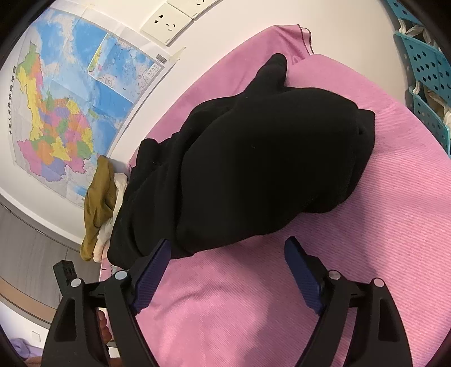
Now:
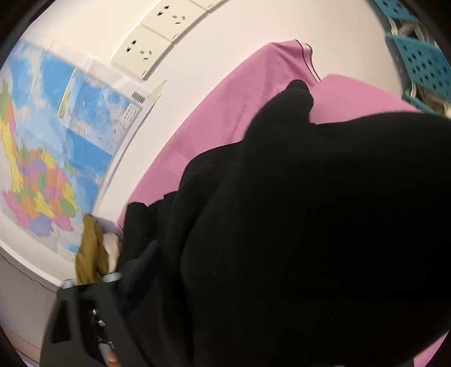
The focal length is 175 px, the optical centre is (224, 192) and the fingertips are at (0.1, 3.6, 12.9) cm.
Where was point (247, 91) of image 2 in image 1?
[249, 61]
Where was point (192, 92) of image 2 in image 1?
[206, 58]
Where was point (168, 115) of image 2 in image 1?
[184, 74]
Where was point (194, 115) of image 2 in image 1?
[206, 75]
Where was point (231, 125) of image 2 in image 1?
[234, 85]
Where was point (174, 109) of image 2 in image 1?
[190, 70]
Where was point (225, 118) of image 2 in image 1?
[230, 79]
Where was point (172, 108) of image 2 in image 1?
[188, 69]
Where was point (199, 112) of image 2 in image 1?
[210, 73]
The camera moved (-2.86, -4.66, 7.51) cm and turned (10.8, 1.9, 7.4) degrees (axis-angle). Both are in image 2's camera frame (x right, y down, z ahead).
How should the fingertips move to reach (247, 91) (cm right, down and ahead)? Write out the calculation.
In image 1: (249, 61)
Lens distortion: too large to triangulate
Estimated depth ≈ 27.0 cm
Right of the camera ≈ 4.1 cm
Down from the camera ≈ -17.7 cm
Offset = (right, down, depth) - fingertips = (4.1, -17.7, 27.0) - (0.1, 3.6, 12.9) = (4.0, -21.3, 14.1) cm
Between the fingers? no
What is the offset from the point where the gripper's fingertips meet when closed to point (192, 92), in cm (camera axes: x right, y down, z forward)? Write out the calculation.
In image 1: (206, 58)
Lens distortion: too large to triangulate
Estimated depth ≈ 27.3 cm
Right of the camera ≈ -5.7 cm
Down from the camera ≈ -17.8 cm
Offset = (right, down, depth) - fingertips = (-5.7, -17.8, 27.3) - (0.1, 3.6, 12.9) = (-5.8, -21.4, 14.4) cm
Between the fingers? no
